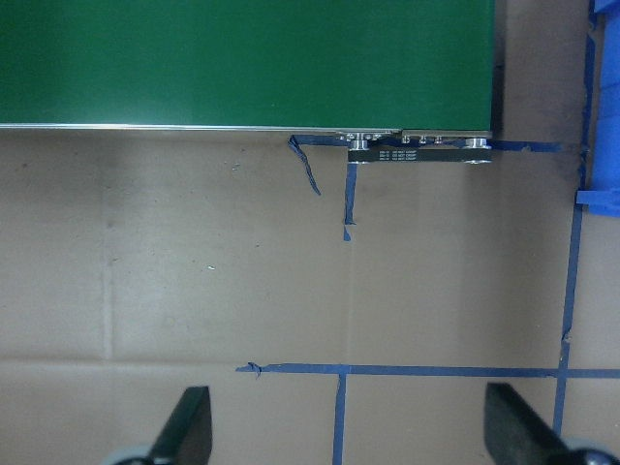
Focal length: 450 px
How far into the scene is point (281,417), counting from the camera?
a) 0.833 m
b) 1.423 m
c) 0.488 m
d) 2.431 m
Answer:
c)
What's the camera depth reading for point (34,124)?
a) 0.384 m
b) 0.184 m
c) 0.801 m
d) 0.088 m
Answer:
a)
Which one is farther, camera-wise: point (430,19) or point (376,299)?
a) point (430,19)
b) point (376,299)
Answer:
b)
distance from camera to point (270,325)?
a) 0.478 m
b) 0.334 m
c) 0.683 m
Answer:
a)
